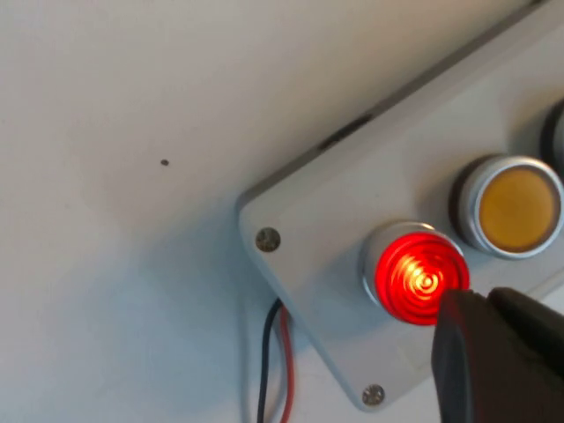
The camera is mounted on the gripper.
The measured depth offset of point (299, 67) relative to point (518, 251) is 2.6 inches.
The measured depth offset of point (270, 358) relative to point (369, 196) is 2.9 inches.
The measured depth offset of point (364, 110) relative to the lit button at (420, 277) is 3.1 inches.
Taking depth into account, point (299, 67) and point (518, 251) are 4.3 inches apart.
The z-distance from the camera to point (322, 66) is 8.3 inches.
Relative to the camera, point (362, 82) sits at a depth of 8.4 inches.
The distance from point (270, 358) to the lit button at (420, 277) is 4.1 inches.
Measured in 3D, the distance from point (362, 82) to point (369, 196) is 3.2 inches.
